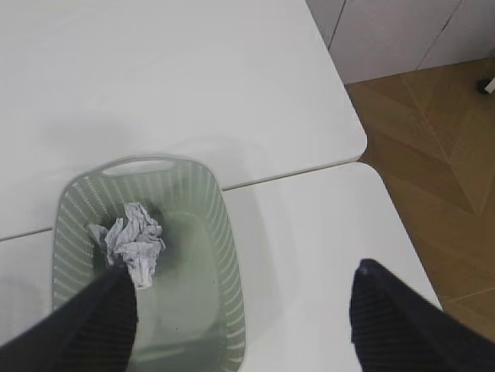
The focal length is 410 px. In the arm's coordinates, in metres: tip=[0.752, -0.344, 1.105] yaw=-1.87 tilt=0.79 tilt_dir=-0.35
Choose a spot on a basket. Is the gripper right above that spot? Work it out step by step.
Basket: pixel (190, 336)
Going straight down, the gripper lands at: (221, 323)
Offset right in the image ≈ -0.031 m
Offset up in the image ≈ -0.012 m
Image right, in the arm's axes = (cos(yaw), sin(yaw)) = (cos(-1.87), sin(-1.87)) = (-0.295, -0.956)
Image up, in the arm's axes = (-sin(yaw), cos(yaw)) = (0.956, -0.295)
Move = offset right × image right + offset up × image up = -0.031 × (-0.295, -0.956) + (-0.012) × (0.956, -0.295) = (-0.002, 0.033) m
New position = tip + move = (0.752, -0.344) + (-0.002, 0.033) = (0.750, -0.311) m
Distance to move = √((-0.002)² + 0.033²) = 0.033 m
Lined up (within 0.02 m)? 0.033 ≥ 0.02, so no
